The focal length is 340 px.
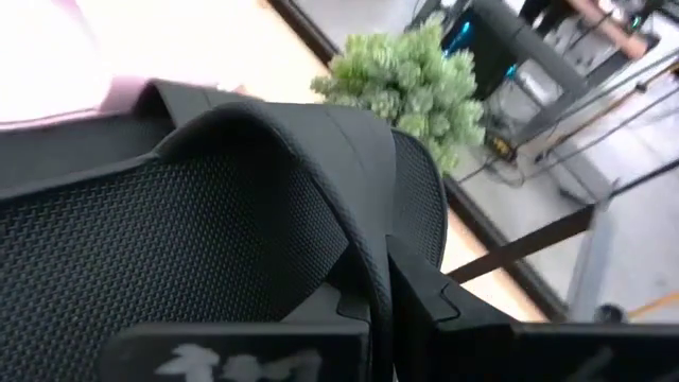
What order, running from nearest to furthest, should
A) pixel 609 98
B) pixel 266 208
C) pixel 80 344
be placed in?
pixel 80 344, pixel 266 208, pixel 609 98

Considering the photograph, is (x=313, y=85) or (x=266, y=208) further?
(x=313, y=85)

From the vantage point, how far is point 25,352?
0.08 metres

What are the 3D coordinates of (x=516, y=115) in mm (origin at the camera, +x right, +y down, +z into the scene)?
(1292, -571, 2509)

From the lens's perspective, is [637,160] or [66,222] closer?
[66,222]

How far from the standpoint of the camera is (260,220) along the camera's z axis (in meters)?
0.12

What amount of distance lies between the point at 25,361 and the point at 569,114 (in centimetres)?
284.4

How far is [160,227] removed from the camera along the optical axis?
0.334 ft

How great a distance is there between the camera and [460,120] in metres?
0.26

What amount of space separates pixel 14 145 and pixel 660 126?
11.816ft

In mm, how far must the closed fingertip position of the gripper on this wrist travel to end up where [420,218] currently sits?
48

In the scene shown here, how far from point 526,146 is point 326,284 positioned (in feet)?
9.21

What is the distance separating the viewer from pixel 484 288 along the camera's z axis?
13.84 inches

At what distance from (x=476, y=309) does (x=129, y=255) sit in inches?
3.59

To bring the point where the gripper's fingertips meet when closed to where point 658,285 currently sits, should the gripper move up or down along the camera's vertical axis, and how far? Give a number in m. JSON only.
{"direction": "down", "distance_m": 0.637}

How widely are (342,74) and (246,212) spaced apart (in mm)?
176

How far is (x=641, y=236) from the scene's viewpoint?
2.67 m

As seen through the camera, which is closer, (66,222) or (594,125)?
(66,222)

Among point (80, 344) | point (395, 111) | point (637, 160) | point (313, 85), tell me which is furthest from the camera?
point (637, 160)

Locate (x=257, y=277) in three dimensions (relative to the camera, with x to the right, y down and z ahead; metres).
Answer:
(-0.028, 0.029, 0.116)

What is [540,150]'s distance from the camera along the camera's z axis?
8.191 feet

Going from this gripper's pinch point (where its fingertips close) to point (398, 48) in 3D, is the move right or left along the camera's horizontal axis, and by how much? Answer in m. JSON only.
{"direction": "right", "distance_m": 0.033}

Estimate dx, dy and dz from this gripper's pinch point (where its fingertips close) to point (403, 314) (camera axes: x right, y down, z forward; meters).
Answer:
(0.003, 0.008, -0.035)

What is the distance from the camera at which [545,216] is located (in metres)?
2.19

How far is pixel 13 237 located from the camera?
0.266ft

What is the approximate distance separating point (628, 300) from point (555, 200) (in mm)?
735

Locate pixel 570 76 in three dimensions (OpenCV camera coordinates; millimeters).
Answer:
(1438, -725, 2125)
